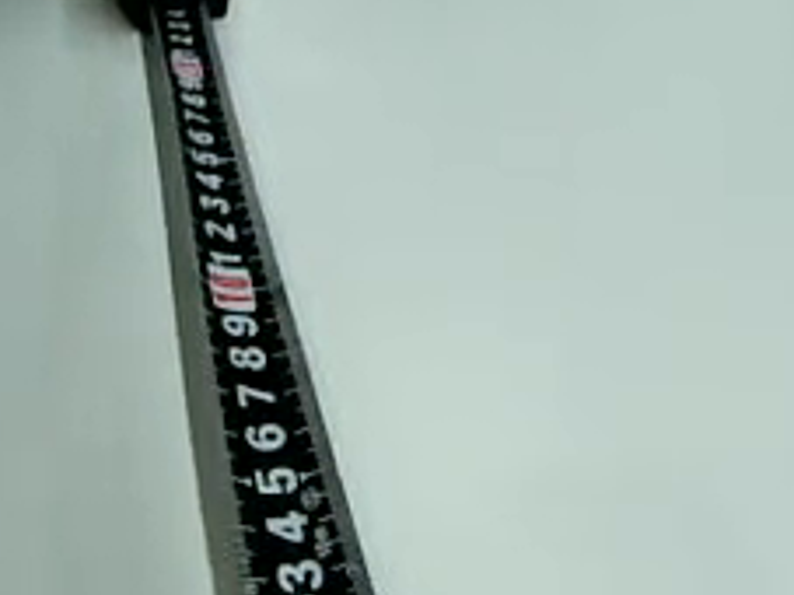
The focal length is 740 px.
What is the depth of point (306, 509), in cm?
14.4
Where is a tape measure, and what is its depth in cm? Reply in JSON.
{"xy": [285, 544], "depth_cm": 13.8}
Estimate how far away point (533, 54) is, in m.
0.243
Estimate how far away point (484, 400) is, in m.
0.165
